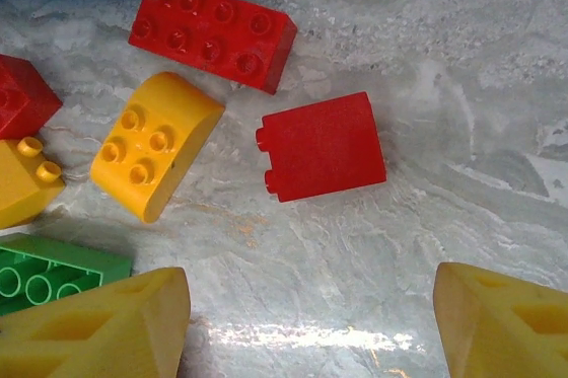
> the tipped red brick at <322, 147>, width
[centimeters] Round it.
4 cm
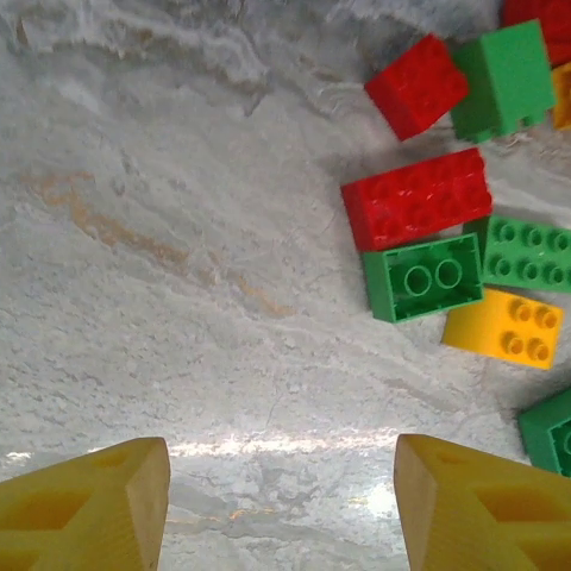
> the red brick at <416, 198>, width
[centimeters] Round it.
3 cm
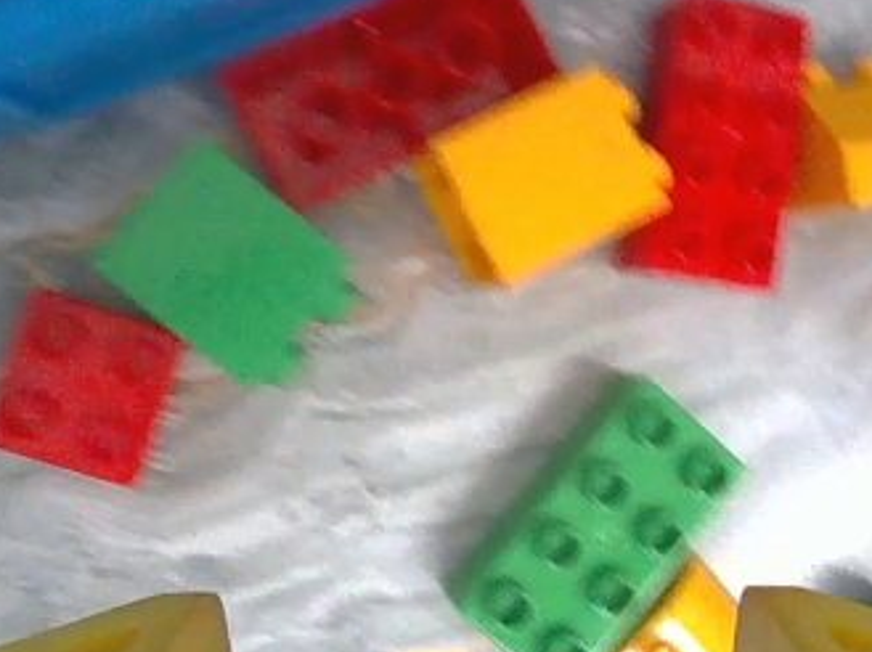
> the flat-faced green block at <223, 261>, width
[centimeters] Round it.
4 cm
